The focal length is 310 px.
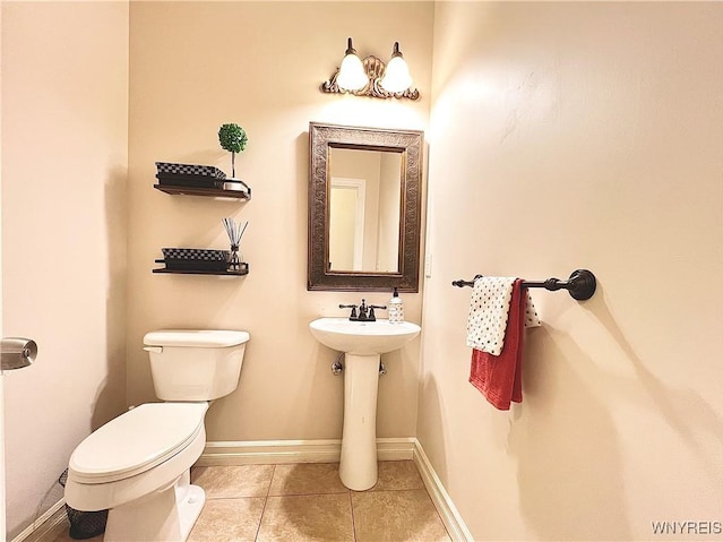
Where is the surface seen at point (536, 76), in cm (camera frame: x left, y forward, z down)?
(-49, 86, -54)

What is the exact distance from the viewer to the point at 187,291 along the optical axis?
1.62m

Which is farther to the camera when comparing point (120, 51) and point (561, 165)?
point (120, 51)

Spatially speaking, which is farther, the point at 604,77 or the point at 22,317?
the point at 22,317

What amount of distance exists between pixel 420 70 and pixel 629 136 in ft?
4.62

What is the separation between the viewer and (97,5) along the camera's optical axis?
1.35m

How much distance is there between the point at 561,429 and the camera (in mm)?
741

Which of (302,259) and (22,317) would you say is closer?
(22,317)

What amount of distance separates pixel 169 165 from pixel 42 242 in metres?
0.56

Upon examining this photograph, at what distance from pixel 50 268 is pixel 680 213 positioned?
184 cm

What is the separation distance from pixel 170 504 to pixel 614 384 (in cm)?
152

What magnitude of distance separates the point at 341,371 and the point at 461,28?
175 centimetres

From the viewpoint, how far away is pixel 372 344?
4.39ft

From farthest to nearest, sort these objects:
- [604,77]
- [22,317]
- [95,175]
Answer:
[95,175], [22,317], [604,77]

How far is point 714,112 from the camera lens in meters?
0.47

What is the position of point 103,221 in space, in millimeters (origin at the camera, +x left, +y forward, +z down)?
(1199, 1440, -231)

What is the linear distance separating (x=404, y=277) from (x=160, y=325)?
1.32 metres

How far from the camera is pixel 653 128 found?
554 mm

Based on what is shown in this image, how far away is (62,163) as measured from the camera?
122cm

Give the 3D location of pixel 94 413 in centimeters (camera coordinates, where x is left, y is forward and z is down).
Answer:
(123, 142, 66)

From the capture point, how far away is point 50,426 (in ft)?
3.92

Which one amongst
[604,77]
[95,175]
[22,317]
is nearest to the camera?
[604,77]

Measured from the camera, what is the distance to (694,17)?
497 mm
